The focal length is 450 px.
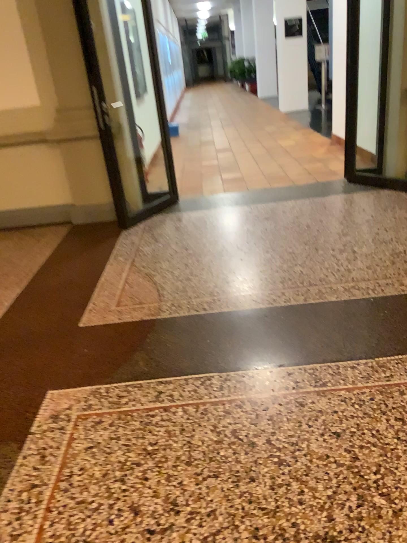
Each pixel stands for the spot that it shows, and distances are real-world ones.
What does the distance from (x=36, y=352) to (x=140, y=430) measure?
88cm

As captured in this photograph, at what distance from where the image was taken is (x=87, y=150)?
165 inches

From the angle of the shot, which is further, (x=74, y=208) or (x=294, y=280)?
(x=74, y=208)

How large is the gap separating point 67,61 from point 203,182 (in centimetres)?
181

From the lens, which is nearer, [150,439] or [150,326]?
[150,439]

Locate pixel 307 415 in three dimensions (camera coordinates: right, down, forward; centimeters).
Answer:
(41, 58, 174)

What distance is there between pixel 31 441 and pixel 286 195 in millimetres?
3277

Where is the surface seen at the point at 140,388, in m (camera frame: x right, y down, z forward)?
(-0.28, 0.55, 2.00)

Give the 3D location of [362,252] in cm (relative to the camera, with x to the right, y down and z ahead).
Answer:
(108, -9, 303)

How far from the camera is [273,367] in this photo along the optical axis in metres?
2.03

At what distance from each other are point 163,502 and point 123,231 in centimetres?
276

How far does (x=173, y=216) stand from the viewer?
4.15 metres

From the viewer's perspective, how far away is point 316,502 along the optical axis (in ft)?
4.62

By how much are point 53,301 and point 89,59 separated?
2.28 m

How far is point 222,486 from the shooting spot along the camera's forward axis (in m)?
1.50

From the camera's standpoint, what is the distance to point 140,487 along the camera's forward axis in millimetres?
1527

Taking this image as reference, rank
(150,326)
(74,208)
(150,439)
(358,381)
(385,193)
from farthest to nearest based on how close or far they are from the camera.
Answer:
(74,208) → (385,193) → (150,326) → (358,381) → (150,439)

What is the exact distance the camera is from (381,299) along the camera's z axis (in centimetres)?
245

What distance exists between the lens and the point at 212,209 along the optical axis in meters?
4.20

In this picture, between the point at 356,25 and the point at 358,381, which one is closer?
the point at 358,381

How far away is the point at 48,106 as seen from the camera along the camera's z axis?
411 cm

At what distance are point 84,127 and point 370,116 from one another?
285 cm

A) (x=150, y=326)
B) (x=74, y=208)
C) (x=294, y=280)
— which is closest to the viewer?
(x=150, y=326)
